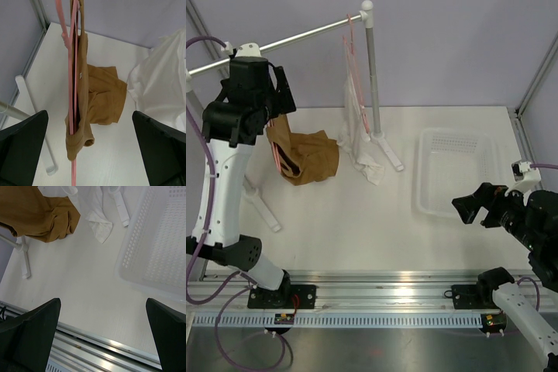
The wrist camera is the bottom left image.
Give me the depth of point (39, 328). Use cm.
10.4

How far is point (157, 219) to the basket at pixel (134, 244)? Use cm.
13.3

From the camera, how far is the basket at pixel (134, 244)? Use cm.
39.5

Please report the distance between the lens and point (157, 219). Use cm.
44.5

Please tell me the depth of point (143, 362) as seen from the camera. Use cm.
37.7

Is point (19, 344) less than 15 cm out from the lens?
Yes

How far into the scene is point (171, 224), counting from the camera? Use cm.
43.1

What's the distance between point (19, 344) and point (129, 201)? Use cm.
58.2

